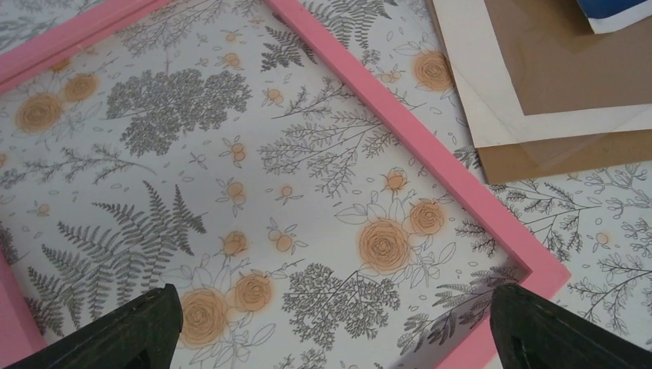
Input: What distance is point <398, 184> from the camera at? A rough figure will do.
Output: about 274 millimeters
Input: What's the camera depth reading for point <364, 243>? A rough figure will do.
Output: about 259 millimeters
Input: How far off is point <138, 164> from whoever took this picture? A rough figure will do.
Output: about 281 millimeters
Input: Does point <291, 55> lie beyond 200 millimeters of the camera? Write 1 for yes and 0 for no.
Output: 1
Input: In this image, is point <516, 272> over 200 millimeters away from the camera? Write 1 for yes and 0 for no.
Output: 1
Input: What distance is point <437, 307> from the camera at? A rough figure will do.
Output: about 244 millimeters
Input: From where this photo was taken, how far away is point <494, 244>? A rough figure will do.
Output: about 258 millimeters
